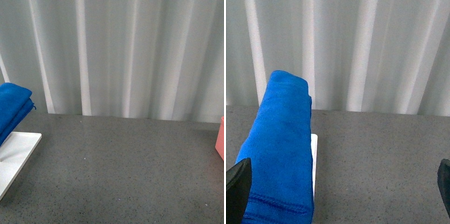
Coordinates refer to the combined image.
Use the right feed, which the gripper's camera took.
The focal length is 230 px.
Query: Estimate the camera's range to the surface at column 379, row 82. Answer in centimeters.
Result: 69.0
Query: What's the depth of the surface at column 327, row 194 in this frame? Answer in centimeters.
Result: 42.3
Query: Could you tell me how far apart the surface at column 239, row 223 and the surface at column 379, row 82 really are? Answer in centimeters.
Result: 63.8
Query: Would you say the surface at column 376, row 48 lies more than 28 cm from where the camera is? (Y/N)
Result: Y
